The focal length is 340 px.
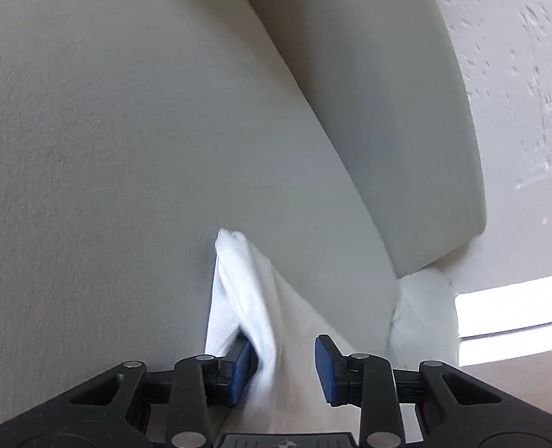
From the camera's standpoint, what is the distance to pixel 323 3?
371mm

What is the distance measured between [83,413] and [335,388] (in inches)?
2.91

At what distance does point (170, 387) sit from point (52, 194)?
84mm

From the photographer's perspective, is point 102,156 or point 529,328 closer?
point 102,156

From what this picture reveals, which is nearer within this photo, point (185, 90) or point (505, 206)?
point (185, 90)

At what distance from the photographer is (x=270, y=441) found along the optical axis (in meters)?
0.06

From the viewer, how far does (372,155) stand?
50.3cm

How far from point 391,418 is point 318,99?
1.457 ft

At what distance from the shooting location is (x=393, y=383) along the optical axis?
0.08 metres

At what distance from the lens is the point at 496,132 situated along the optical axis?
0.57 meters

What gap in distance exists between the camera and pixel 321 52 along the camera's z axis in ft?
1.34

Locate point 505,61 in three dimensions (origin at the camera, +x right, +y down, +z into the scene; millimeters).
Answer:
(422, -326, 468)

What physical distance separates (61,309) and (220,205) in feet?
0.39

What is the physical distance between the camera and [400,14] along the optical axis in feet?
1.27

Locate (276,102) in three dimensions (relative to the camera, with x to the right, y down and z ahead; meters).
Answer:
(0.000, -0.121, 0.319)

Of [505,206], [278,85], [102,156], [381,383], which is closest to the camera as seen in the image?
[381,383]

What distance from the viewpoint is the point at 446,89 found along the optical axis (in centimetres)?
45.2

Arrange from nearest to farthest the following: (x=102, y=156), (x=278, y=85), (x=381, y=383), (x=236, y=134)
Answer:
(x=381, y=383) < (x=102, y=156) < (x=236, y=134) < (x=278, y=85)

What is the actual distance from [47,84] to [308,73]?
0.37 m

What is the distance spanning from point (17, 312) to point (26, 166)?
0.05 m

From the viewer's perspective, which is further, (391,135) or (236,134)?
(391,135)

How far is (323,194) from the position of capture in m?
0.37

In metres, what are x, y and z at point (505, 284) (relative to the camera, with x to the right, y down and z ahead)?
(0.693, 0.164, 0.825)
